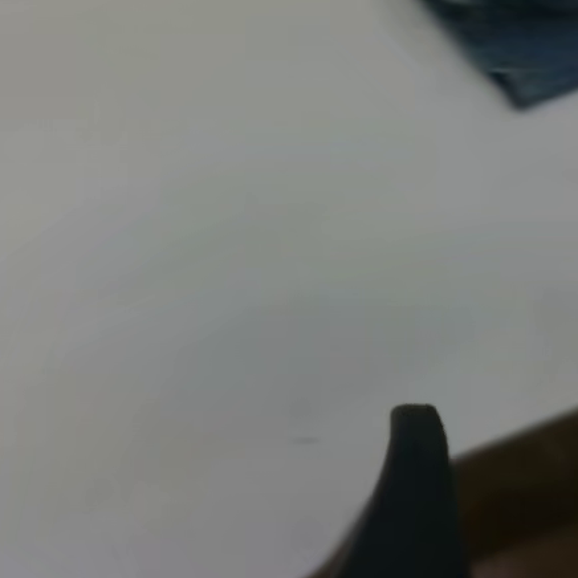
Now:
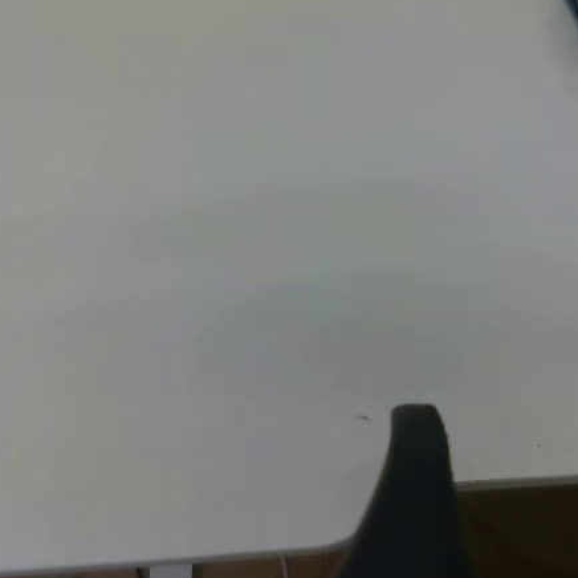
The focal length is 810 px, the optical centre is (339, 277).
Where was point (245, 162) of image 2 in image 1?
[56, 249]
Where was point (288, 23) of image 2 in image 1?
[58, 91]
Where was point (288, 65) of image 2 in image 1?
[71, 135]
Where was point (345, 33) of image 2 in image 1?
[122, 88]
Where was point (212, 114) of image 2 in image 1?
[4, 208]
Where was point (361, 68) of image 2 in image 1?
[149, 119]
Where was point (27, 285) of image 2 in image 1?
out of view
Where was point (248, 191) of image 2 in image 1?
[68, 279]
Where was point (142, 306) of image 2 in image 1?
out of view
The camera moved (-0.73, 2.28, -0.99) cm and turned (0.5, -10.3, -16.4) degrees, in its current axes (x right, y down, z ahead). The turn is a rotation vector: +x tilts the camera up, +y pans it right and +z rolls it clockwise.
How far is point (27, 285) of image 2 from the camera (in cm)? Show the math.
Same point in image 1: out of view, so can't triangulate
Estimated depth ~ 40.9 cm
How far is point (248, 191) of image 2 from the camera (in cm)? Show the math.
Same point in image 1: (68, 279)
Lens distortion: small
Without the rotation = (68, 279) rotated by (-0.5, 10.3, 16.4) degrees = (229, 233)
Parallax in y = 233 - 191 = 42 px
Pixels from centre = 233 - 277 = -44 px
Depth = (focal length * move down - pixels from centre * move ahead) / parallax = (810 * 2.28 - (-44) * (-0.99)) / 42 = (1846.8 - 43.56) / 42 = 1803.24 / 42 = 42.9 cm
